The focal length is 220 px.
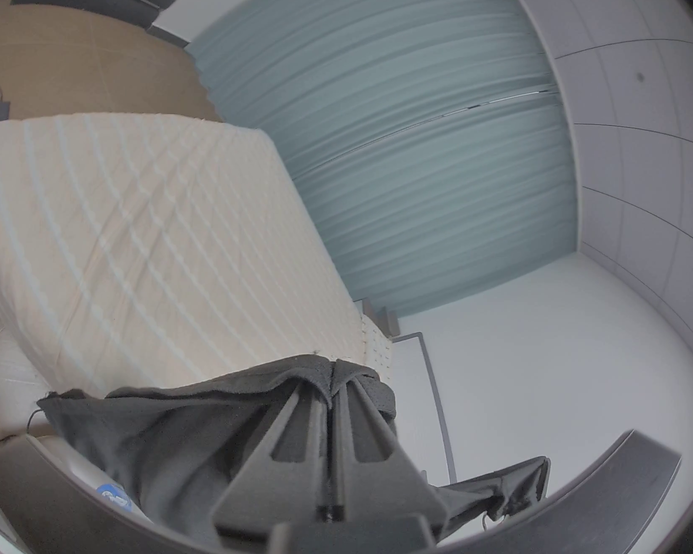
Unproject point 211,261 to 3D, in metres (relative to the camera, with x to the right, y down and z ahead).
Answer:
(-0.360, -0.038, 0.519)

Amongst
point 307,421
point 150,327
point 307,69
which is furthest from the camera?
point 307,69

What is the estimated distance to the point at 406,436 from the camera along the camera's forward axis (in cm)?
128.1

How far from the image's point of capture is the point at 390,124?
1.408 meters

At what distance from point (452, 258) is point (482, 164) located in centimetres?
86.0

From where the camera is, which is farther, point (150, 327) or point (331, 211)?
point (331, 211)

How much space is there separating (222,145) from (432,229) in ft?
5.483

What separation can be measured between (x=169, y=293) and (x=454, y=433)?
1.665 m

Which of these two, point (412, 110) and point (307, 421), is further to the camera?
point (412, 110)

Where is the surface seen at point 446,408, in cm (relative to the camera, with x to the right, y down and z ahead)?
(70.7, 92.0, 135.2)

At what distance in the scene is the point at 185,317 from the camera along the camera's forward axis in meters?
0.400

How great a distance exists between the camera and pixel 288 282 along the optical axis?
900 millimetres

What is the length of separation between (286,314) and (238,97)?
176.9 centimetres

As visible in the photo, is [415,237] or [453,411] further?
[415,237]

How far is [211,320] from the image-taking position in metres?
0.469

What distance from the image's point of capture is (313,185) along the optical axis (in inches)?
65.76

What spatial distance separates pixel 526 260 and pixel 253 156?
255.5cm

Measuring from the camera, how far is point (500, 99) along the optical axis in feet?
3.984

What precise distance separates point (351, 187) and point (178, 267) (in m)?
1.497

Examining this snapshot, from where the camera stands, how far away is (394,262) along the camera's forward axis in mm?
1999

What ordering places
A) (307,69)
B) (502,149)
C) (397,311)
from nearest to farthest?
(307,69) → (502,149) → (397,311)

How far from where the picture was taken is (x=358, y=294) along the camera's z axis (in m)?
2.212

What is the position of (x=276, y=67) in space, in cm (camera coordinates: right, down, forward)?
(-50.4, -159.3, 118.7)
